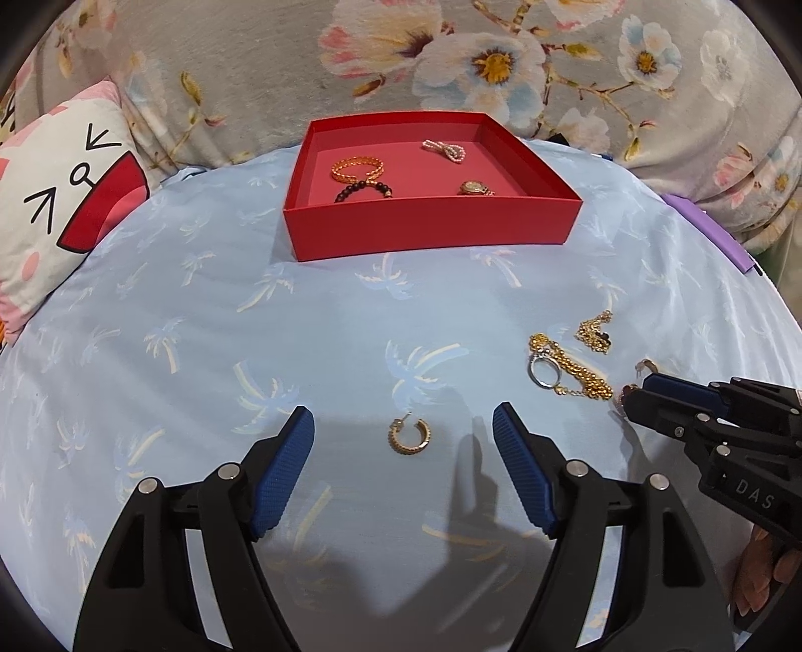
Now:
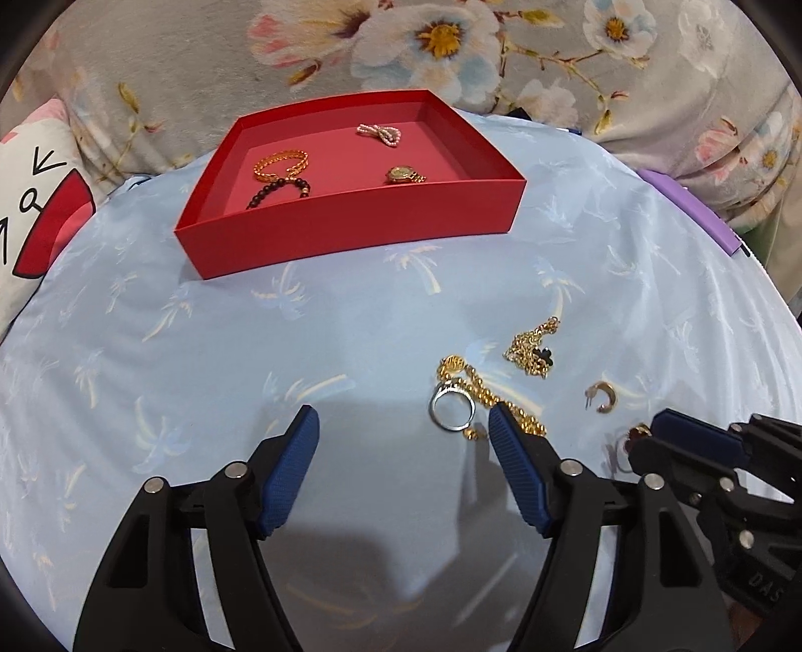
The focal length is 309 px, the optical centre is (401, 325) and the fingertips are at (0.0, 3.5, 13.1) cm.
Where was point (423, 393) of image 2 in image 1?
[520, 360]
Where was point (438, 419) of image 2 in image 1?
[536, 378]
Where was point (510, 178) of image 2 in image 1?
[568, 198]
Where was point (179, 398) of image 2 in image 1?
[292, 363]
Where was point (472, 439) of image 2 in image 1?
[563, 394]
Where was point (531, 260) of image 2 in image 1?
[584, 267]
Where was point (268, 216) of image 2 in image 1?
[360, 211]
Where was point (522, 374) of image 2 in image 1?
[589, 350]
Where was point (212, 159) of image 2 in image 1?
[299, 154]
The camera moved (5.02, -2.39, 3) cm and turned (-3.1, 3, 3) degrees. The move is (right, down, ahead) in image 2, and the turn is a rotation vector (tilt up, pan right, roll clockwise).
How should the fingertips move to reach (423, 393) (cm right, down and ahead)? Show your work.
Same point in image 1: (520, 360)
Lens distortion: too large to triangulate
Depth ≈ 13.9 cm
Right of the camera = (x - centre x) * depth / focal length = (423 - 401) * 13.9 / 309 = 1.0 cm
Down from the camera = (y - centre y) * depth / focal length = (393 - 325) * 13.9 / 309 = 3.1 cm
From the fingertips = (right, down, depth) - fingertips = (1.0, 3.1, 13.9) - (0.0, 3.5, 13.1) = (1.0, -0.4, 0.8) cm
Between the fingers? maybe
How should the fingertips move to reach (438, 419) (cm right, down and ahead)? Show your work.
Same point in image 1: (536, 378)
Lens distortion: too large to triangulate
Depth ≈ 13.0 cm
Right of the camera ≈ 1.7 cm
Down from the camera ≈ 4.1 cm
From the fingertips = (right, down, depth) - fingertips = (1.7, 4.1, 13.0) - (0.0, 3.5, 13.1) = (1.7, 0.6, -0.1) cm
Between the fingers? yes
